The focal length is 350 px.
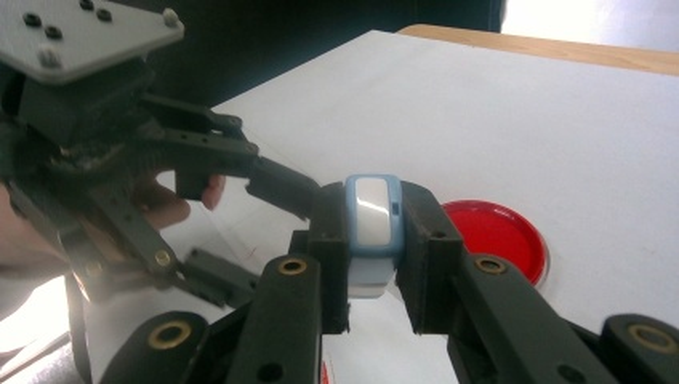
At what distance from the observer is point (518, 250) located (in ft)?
0.648

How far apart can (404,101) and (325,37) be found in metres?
0.902

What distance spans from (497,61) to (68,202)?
42.7 cm

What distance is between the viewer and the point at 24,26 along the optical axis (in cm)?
10.8

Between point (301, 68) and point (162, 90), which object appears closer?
point (301, 68)

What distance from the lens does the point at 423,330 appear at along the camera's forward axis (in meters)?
0.078

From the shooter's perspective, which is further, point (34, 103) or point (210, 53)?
point (210, 53)

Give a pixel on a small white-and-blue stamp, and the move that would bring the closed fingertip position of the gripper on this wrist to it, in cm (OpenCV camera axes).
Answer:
[372,220], offset (0.0, 0.1, -2.3)

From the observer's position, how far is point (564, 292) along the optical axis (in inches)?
7.36

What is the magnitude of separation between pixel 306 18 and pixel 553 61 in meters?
0.910

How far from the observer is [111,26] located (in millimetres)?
125

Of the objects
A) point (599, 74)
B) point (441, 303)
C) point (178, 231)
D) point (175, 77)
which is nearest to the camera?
point (441, 303)

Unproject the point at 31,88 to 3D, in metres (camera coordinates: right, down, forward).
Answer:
(-0.106, -0.036, 0.120)

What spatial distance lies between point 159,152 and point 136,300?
0.137 metres

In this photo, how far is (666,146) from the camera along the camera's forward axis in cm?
25.0

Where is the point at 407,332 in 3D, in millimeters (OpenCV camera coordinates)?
(38, 77, 190)

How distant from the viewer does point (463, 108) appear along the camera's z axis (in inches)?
13.57

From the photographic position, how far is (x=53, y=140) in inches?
5.21
